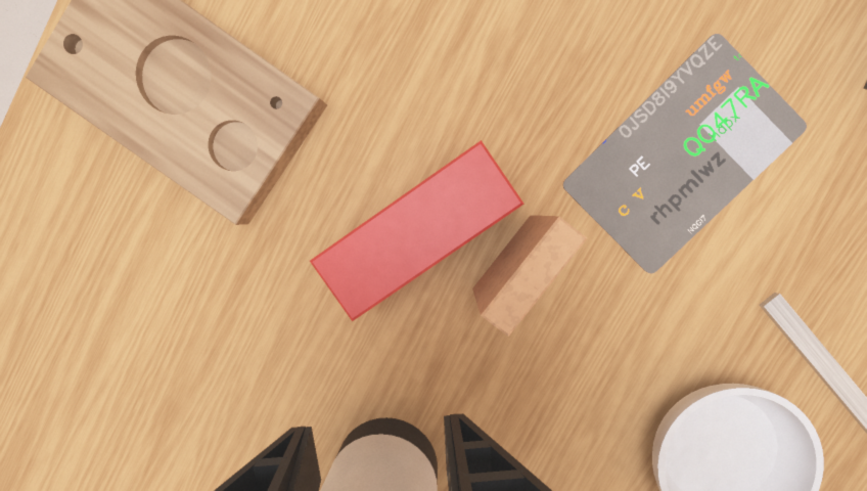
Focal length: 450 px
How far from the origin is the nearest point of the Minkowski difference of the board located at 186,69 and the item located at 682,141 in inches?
Approximately 4in
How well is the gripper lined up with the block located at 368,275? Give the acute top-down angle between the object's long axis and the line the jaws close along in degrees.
Approximately 31 degrees
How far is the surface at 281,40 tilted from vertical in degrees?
Approximately 90 degrees
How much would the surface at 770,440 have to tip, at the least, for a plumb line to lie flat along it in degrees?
Approximately 90 degrees
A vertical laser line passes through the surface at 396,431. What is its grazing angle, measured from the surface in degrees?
Approximately 0 degrees
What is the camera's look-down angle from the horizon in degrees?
Approximately 85 degrees
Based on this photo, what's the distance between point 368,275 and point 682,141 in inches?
Approximately 5in
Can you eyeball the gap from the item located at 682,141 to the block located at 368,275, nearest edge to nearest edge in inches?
Approximately 1in
